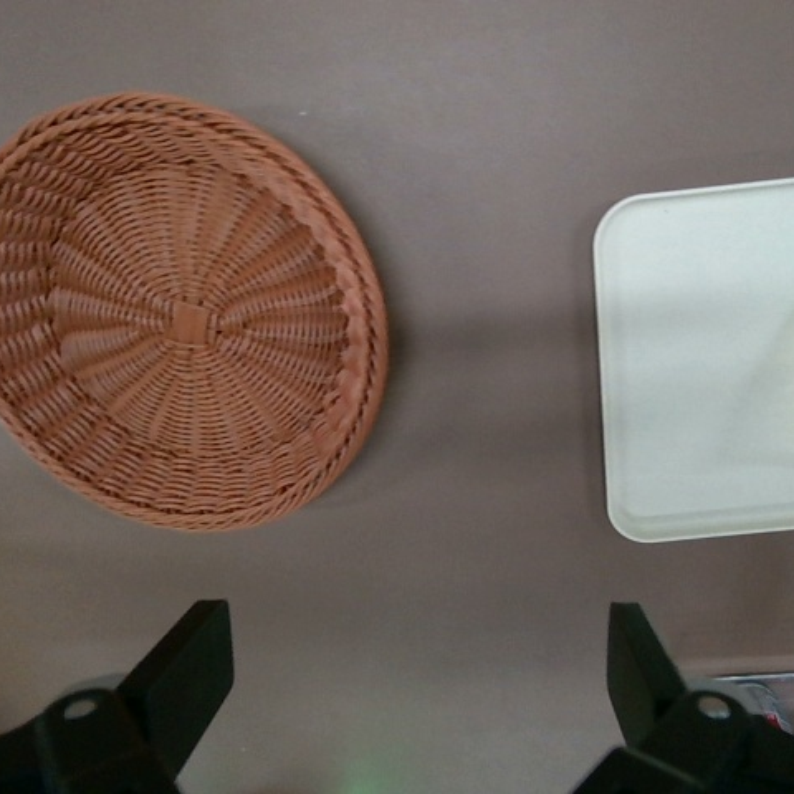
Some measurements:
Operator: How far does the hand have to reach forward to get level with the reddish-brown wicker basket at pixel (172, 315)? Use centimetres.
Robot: 32
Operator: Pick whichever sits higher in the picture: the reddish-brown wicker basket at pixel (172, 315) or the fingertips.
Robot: the reddish-brown wicker basket at pixel (172, 315)
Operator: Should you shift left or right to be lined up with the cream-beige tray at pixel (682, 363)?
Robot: right
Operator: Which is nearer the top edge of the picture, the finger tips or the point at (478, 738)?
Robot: the finger tips
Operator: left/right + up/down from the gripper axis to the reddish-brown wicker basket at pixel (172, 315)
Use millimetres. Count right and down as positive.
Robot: [-203, -67]
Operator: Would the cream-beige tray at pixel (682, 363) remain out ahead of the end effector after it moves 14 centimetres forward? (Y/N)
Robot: Y
